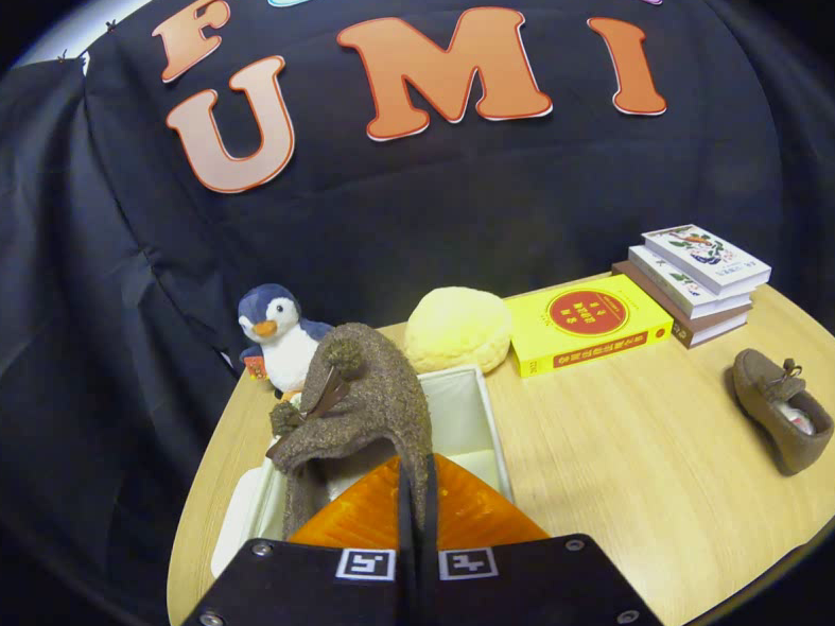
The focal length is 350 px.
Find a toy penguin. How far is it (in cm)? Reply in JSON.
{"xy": [284, 333], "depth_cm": 51.0}
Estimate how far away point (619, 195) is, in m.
0.63
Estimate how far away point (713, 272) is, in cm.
42.0
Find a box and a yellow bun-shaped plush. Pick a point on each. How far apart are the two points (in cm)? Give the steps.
Box: pixel (454, 386), depth ≈ 31.3 cm
Yellow bun-shaped plush: pixel (458, 328), depth ≈ 45.4 cm
Gap in the image plane ≈ 5.9 cm
Depth gap = 45.4 − 31.3 = 14.1 cm
Total distance = √(gap in the image plane² + depth gap²) = √(5.9² + 14.1²) = 15.3 cm
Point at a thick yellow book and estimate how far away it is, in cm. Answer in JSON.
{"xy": [591, 319], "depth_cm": 50.3}
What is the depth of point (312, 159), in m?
0.59
